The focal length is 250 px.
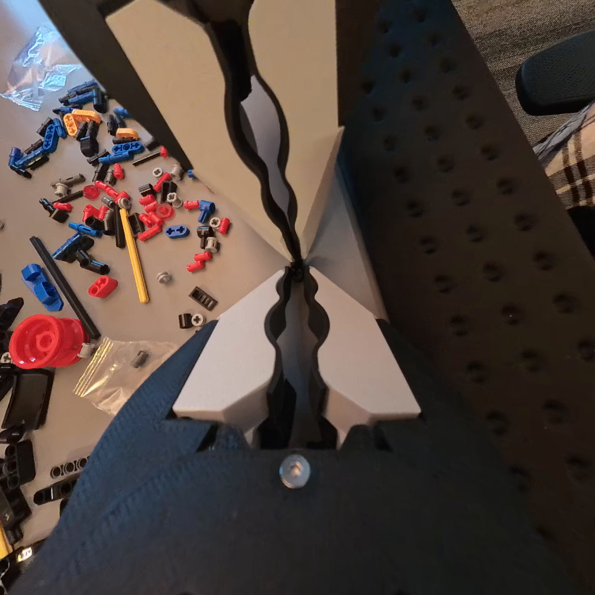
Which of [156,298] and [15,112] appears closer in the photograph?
[156,298]

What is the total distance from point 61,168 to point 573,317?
33.8cm

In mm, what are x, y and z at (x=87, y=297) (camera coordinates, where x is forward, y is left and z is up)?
(168, 141, 0)

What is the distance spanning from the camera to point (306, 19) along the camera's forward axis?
0.069 m

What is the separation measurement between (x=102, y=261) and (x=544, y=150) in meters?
0.346

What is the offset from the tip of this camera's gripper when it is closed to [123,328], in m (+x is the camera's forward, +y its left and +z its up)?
(0.008, 0.112, -0.035)

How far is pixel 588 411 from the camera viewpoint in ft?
0.345

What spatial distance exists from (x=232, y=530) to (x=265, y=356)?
0.140ft

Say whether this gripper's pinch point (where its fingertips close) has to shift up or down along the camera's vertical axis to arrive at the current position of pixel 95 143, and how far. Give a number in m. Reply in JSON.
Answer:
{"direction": "up", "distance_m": 0.103}

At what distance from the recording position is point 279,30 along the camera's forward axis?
7.1cm

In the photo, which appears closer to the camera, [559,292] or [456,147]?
[559,292]

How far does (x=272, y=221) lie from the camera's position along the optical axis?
0.367 feet

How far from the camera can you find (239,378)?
7.2 cm

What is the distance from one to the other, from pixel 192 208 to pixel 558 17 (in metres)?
1.759

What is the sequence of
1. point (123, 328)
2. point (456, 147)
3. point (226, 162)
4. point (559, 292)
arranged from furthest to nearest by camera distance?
point (123, 328) → point (456, 147) → point (559, 292) → point (226, 162)

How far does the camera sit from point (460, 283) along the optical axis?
0.123 m

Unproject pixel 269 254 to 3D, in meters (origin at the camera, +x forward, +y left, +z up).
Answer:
(0.160, 0.018, 0.028)

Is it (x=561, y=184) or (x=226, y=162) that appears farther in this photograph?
(x=561, y=184)

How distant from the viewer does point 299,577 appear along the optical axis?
3.7cm

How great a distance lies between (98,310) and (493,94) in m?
0.275

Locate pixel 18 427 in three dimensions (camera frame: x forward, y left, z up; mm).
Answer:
(146, 163, -76)

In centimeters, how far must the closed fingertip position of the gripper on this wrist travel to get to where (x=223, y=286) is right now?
4.8

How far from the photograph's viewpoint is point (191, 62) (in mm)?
74

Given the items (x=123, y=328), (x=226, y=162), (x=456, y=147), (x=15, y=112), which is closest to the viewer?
(x=226, y=162)

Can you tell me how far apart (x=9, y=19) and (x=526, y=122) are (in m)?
1.379

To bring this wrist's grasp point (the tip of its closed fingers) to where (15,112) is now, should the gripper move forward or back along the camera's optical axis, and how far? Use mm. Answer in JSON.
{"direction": "forward", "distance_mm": 62}

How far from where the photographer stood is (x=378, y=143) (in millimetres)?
146
